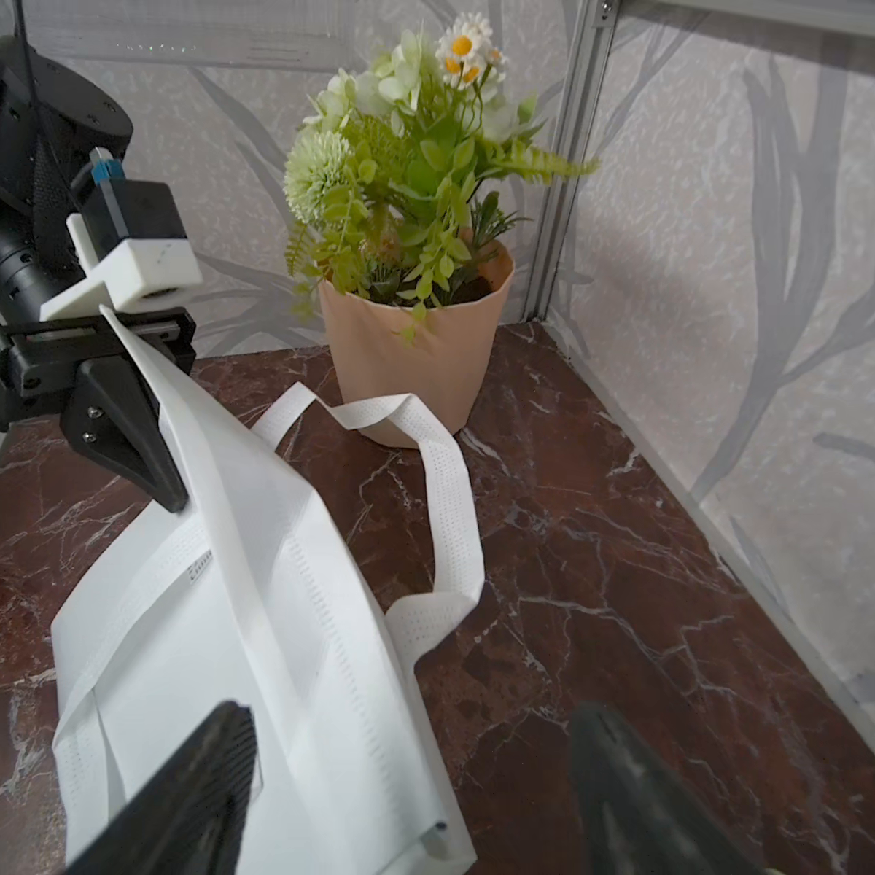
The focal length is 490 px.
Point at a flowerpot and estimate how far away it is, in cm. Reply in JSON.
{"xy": [434, 366], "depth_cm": 46.7}
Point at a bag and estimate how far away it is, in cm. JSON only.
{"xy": [171, 636], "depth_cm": 25.2}
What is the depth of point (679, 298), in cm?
54.5
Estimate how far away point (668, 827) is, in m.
0.06
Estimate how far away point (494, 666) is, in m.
0.40
